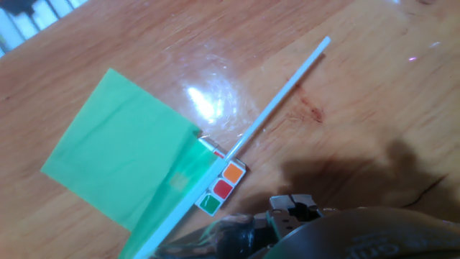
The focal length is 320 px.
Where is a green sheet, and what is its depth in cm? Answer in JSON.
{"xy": [128, 137], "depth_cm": 36.4}
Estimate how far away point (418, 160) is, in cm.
35.9
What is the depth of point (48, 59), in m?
0.364
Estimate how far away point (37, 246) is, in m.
0.365
